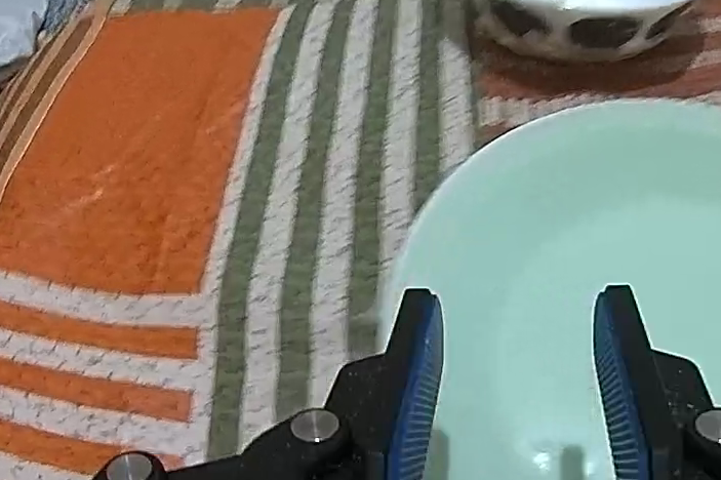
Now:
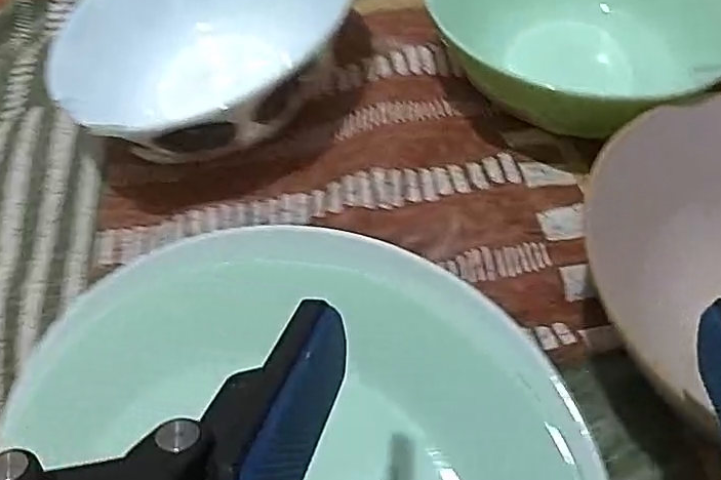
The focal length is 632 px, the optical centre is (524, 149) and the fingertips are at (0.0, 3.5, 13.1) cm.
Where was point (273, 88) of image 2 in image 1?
[671, 9]
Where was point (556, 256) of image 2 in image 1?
out of view
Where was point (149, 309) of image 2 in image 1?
[583, 151]
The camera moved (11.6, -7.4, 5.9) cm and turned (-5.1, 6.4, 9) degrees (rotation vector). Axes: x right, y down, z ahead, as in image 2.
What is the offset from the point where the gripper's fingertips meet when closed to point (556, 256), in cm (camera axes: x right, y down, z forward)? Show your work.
Match in image 1: out of view, so can't triangulate
Estimated depth ≈ 22.0 cm
Right of the camera = (x - centre x) * depth / focal length = (556 - 524) * 22.0 / 632 = 1.1 cm
Down from the camera = (y - centre y) * depth / focal length = (256 - 149) * 22.0 / 632 = 3.7 cm
Offset = (right, down, depth) - fingertips = (1.1, 3.7, 22.0) - (0.0, 3.5, 13.1) = (1.1, 0.2, 8.9) cm
Between the fingers? no
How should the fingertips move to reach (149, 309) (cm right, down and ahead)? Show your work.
Match in image 1: (583, 151)
Lens distortion: too large to triangulate
Estimated depth ≈ 17.6 cm
Right of the camera ≈ -12.3 cm
Down from the camera ≈ 5.3 cm
Offset = (right, down, depth) - fingertips = (-12.3, 5.3, 17.6) - (0.0, 3.5, 13.1) = (-12.3, 1.8, 4.5) cm
Between the fingers? no
